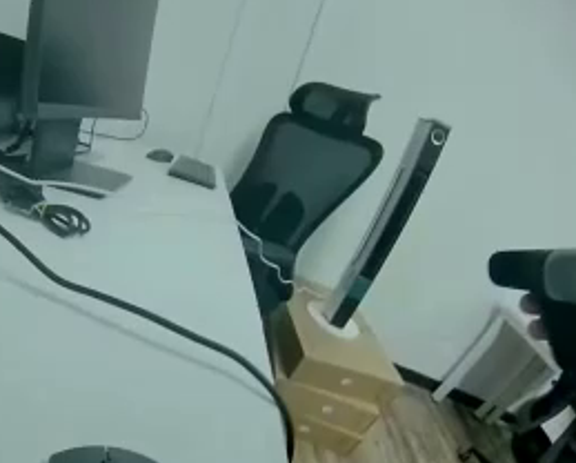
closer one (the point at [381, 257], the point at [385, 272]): the point at [381, 257]
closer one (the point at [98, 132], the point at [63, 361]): the point at [63, 361]
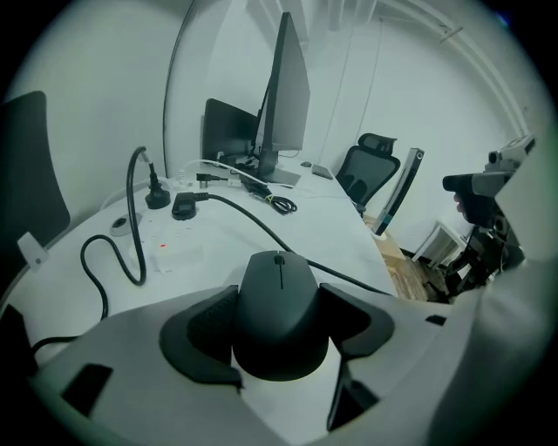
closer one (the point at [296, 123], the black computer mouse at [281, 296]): the black computer mouse at [281, 296]
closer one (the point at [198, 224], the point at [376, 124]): the point at [198, 224]
